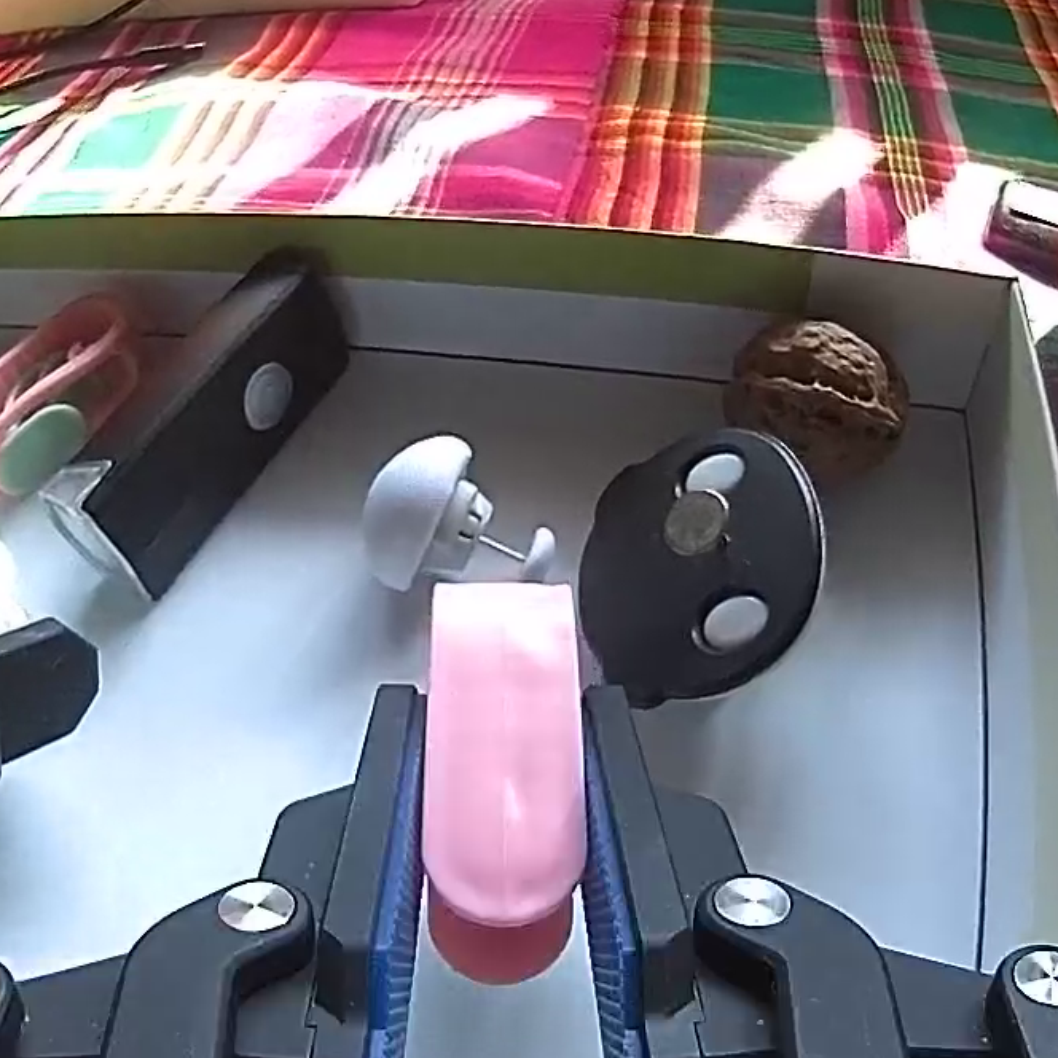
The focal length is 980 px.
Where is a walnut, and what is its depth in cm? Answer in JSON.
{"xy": [821, 381], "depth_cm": 15.4}
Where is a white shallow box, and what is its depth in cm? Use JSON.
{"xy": [1022, 517], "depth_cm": 13.9}
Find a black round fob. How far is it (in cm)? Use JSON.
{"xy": [711, 564], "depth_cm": 14.4}
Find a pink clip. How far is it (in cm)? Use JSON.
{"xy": [504, 756], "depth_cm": 10.4}
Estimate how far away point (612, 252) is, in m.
0.171
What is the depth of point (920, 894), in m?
0.124
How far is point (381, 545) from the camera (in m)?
0.157
